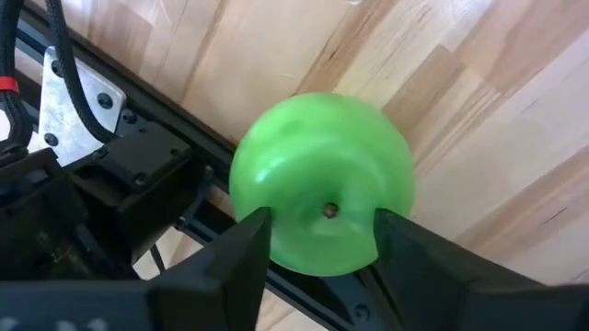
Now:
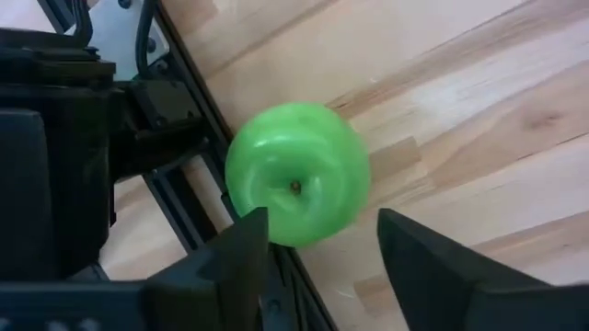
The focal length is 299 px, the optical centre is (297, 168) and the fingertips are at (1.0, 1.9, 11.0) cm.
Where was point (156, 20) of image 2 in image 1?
[98, 72]
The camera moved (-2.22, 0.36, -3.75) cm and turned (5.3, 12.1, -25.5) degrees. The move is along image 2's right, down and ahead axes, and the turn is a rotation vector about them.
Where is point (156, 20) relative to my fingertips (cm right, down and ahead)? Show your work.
In image 1: (98, 72)
Lens distortion: small
With the camera's turn undone = (98, 72) rotated by (-5.3, -12.1, 25.5) degrees = (72, -11)
Parallax in x = 72 - 156 = -84 px
Pixels from centre = 72 - 297 = -225 px
Depth = (focal length · move right - pixels from centre · move ahead) / parallax = (299 · (-2.22) - (-225) · (-3.75)) / (-84) = (-663.78 - 843.75) / (-84) = -1507.53 / (-84) = 17.9 cm
Right of the camera = (x - centre x) · depth / focal length = (156 - 297) · 17.9 / 299 = -8.4 cm
Down from the camera = (y - centre y) · depth / focal length = (20 - 168) · 17.9 / 299 = -8.9 cm
Offset = (right, down, depth) - fingertips = (-8.4, -8.9, 17.9) - (1.0, 1.9, 11.0) = (-9.4, -10.8, 6.9) cm
If I closed now, would that point be between the fingertips? no
